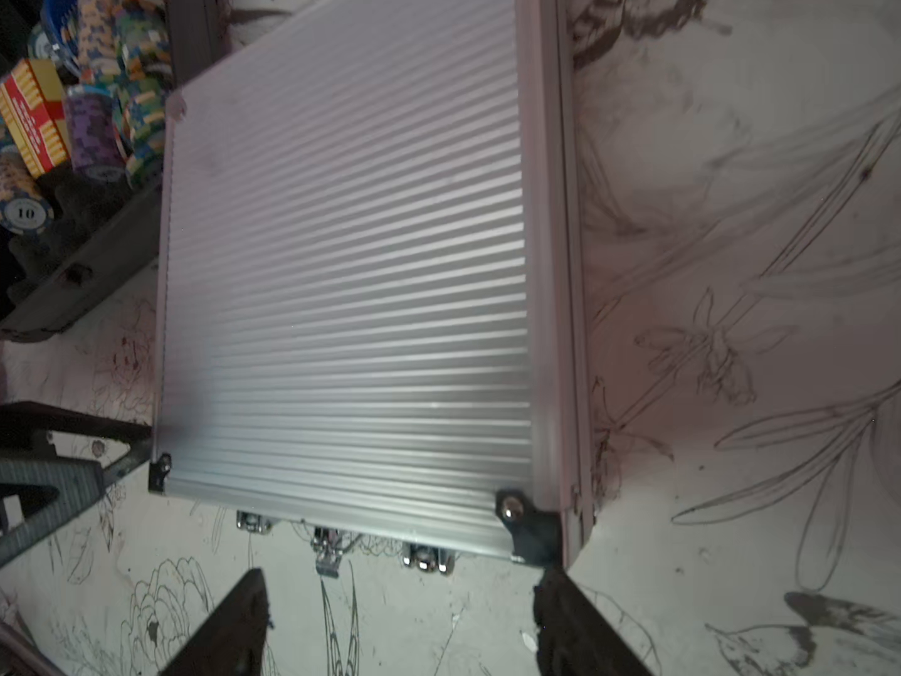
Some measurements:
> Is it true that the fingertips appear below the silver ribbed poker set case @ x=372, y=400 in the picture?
yes
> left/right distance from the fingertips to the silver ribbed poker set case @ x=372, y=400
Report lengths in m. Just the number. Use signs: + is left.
+0.012
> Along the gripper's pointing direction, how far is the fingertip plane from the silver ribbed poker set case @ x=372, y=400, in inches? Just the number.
2.6
